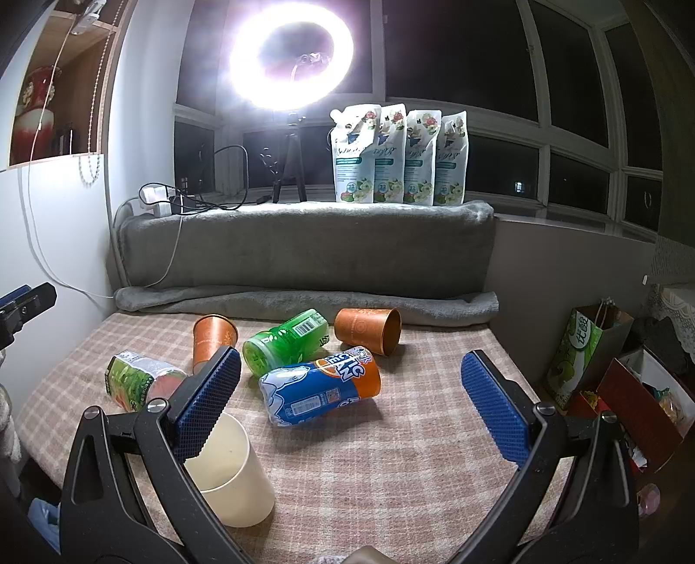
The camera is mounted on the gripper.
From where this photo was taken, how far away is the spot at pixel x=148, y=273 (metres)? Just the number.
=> 0.505
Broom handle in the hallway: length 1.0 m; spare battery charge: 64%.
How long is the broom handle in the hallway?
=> 1.0 m
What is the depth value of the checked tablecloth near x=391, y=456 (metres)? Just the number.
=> 0.219
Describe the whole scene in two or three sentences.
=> A black gripper with blue pads reaches over a surface covered in checked cloth, where cups and drink containers are scattered, several lying on their sides. Behind them, a bright ring light and four white pouches stand on a ledge covered in grey fabric. The windows at the back are dark, and there are some bags and boxes at the lower right.
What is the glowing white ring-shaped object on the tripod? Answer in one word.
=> Light
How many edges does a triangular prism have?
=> Nine edges
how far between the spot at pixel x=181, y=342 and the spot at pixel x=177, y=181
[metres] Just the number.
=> 0.756
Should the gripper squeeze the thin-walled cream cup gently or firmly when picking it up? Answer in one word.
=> Gently
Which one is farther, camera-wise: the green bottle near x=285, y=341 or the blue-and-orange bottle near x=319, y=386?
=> green bottle
